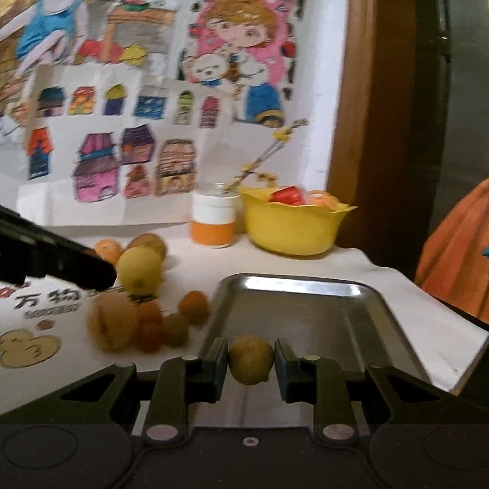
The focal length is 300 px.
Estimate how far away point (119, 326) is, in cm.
22.7
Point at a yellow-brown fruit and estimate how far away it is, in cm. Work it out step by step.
Location: (250, 358)
Edges: (250, 334), (252, 385)
Size in the image = √((252 − 250)² + (385 − 334)²) = 51 px
Actual size ≈ 2.4 cm
Depth = focal length × actual size ÷ size in the image = 300 × 2.4 ÷ 51 = 14.1 cm
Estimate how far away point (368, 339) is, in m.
0.29
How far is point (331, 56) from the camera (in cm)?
54.1
